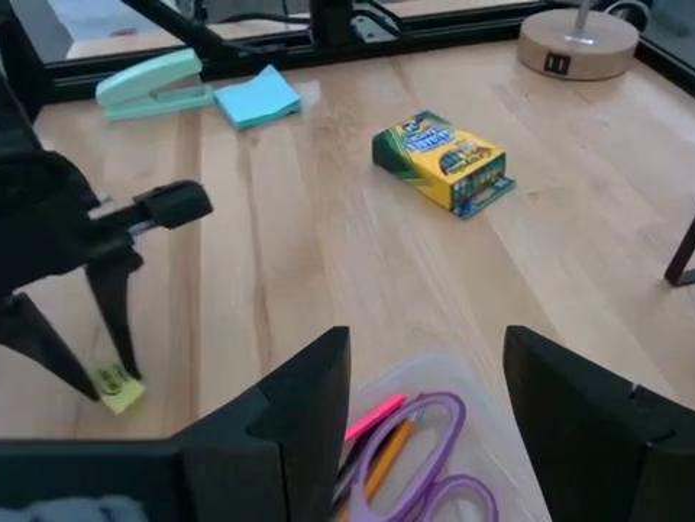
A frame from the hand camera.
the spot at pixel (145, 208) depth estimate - 261 mm
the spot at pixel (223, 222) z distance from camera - 404 mm
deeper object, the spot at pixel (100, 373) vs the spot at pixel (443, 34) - the spot at pixel (443, 34)
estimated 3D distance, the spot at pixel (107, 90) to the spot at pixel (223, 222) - 238 mm
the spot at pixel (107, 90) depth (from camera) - 515 mm
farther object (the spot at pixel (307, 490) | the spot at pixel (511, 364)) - the spot at pixel (511, 364)
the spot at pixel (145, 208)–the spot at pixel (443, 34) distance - 489 mm
